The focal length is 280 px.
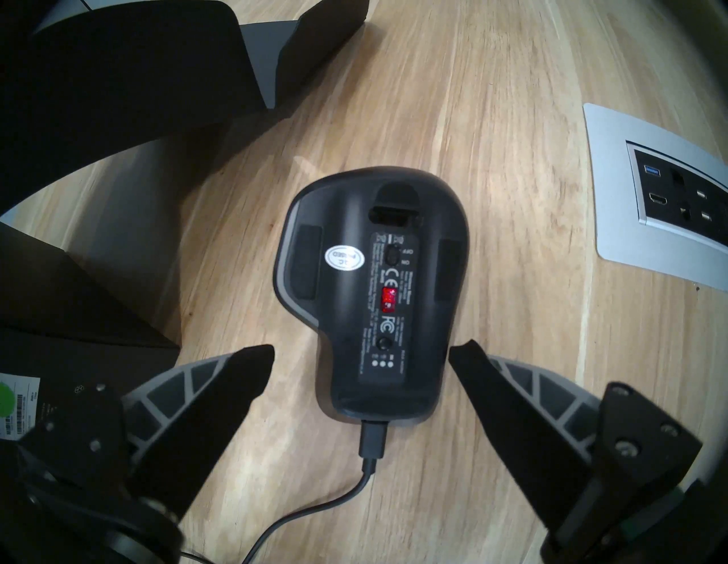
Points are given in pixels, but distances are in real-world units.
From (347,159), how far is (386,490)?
198 mm

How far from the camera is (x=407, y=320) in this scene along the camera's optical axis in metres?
0.112

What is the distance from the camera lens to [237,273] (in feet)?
0.581

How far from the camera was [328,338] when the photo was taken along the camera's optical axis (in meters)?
0.112

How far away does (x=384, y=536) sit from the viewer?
4.76 inches

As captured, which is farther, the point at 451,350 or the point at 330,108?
the point at 330,108

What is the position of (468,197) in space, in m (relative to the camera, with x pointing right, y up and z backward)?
(0.064, 0.046, -0.161)

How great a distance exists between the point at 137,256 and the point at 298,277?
179 mm

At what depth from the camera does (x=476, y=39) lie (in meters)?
0.196

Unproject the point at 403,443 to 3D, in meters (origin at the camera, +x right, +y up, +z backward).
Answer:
(0.022, -0.086, -0.133)

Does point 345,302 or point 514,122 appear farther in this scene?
point 514,122

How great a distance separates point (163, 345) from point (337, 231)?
13.7 cm

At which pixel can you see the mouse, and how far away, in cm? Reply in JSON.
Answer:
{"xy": [373, 291], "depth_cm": 11.1}

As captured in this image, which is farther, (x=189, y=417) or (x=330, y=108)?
(x=330, y=108)

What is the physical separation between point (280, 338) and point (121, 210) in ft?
0.674

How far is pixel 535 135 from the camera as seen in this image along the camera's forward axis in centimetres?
16.3

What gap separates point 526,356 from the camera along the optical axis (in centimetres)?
13.2

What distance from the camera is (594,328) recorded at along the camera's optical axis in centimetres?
12.8
